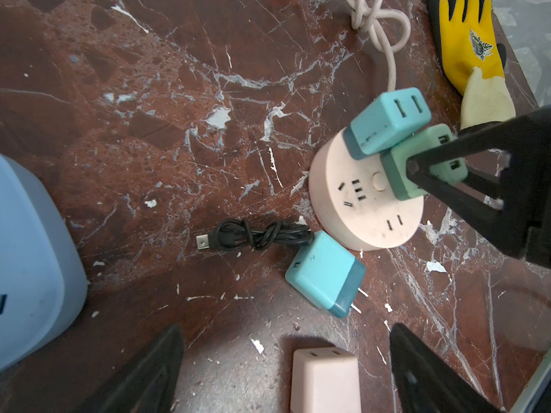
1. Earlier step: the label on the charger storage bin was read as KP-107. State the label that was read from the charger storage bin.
The label on the charger storage bin was KP-107.
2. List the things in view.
Power strip, plug-in chargers, coiled black USB cable, yellow and black glove, light blue object, pale pink block-shaped object, black gripper.
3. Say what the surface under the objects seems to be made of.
It seems to be made of reddish-brown marble or a marble-look material.
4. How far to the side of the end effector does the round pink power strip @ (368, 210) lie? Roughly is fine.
7 centimeters right
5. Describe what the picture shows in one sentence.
A black gripper reaches toward chargers plugged into a round pale pink power strip on a reddish-brown marbled surface, with another charger, a coiled black cable and a yellow and black glove nearby.
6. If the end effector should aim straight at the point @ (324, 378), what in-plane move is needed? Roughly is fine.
2 centimeters right, then 7 centimeters down
